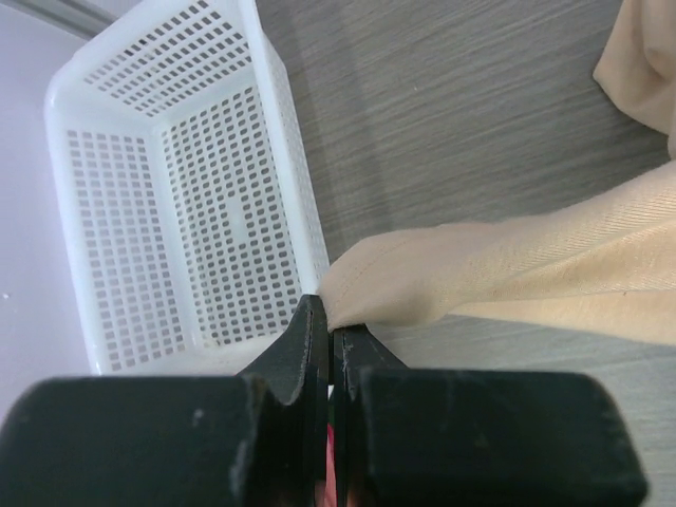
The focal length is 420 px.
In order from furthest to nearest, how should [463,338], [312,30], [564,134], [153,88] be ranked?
[153,88] > [312,30] > [463,338] > [564,134]

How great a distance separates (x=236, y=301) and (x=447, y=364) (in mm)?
224

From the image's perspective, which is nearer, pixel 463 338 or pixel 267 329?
pixel 463 338

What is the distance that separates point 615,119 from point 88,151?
0.475m

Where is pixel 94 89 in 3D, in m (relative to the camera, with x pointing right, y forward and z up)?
(-0.243, 0.408, 0.166)

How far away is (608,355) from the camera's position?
0.995 ft

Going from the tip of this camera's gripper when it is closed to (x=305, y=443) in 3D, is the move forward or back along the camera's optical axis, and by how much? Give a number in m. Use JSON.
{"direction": "back", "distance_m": 0.097}

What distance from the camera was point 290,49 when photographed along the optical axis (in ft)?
1.325

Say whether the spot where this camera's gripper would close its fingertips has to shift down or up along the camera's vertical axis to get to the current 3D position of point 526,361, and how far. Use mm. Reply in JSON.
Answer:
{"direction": "down", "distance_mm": 66}

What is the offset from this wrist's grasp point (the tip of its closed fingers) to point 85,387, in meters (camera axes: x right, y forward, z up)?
(-0.017, -0.116, 0.007)

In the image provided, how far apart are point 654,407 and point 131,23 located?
1.674 feet

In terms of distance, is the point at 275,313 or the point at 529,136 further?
the point at 275,313

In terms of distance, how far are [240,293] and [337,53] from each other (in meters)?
0.257

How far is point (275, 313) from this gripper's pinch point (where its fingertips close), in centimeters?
28.0

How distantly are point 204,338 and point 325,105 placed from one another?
28.3 cm

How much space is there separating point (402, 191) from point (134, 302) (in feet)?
0.974

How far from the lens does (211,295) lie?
455 mm

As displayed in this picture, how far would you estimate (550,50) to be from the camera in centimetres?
31.0

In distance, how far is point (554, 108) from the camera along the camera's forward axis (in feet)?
1.020

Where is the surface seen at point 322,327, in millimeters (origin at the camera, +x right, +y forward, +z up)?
(-4, 109, -19)

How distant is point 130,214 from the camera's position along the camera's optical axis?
446mm

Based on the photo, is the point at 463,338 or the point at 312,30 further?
the point at 312,30

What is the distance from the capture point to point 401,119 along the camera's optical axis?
1.185 ft

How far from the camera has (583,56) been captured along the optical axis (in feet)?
0.987

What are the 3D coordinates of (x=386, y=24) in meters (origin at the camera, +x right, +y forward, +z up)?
(0.041, 0.363, 0.204)

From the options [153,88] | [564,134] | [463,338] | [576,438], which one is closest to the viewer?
[576,438]

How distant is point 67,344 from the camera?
388mm
